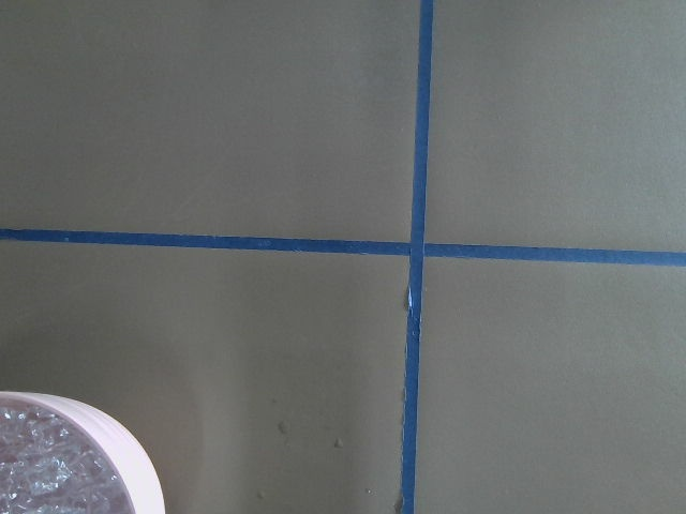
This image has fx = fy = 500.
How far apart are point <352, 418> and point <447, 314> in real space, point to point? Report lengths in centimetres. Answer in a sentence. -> The estimated distance from point <447, 314> to point <352, 418> is 10.8 cm.
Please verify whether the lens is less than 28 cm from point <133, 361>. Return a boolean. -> false
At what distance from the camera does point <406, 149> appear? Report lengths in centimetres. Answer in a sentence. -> The z-distance from the camera to point <406, 149> is 39.3 cm.
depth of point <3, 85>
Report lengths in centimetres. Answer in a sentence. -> The depth of point <3, 85> is 43.5 cm.
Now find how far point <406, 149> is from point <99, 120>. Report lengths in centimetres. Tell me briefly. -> Straight-line distance, point <99, 120> to point <406, 149>: 26.2 cm.
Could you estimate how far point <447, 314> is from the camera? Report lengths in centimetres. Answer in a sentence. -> Relative to the camera, point <447, 314> sits at a depth of 37.8 cm.
